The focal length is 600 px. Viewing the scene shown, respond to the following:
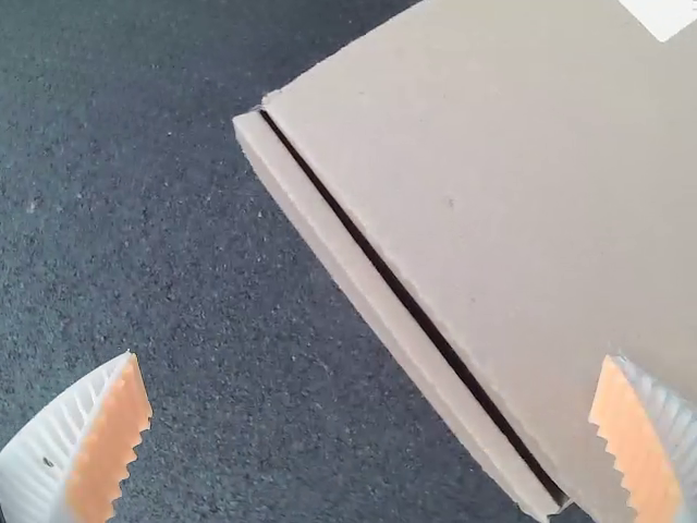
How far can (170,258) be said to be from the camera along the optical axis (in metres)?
0.21

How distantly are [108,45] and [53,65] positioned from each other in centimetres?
2.8

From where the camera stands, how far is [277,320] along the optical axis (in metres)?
0.22

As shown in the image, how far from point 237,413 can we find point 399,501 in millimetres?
71

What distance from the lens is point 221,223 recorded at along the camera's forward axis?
217 millimetres

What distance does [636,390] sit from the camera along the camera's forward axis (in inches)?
4.34

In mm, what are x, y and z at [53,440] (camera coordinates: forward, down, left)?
(92, 31, 60)

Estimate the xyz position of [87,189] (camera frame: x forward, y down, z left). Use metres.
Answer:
(0.211, -0.033, 0.114)

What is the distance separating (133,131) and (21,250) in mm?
69

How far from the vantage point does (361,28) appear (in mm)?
227

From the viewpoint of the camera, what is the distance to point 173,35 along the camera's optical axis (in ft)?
0.72

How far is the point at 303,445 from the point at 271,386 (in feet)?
0.08

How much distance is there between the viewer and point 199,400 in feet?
0.70

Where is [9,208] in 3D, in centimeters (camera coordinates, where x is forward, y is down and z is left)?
(20.7, -2.7, 15.4)

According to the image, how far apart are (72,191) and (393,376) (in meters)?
0.15

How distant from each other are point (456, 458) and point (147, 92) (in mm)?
190

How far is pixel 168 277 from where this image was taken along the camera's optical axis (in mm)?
214

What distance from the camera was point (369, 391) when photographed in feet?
0.72
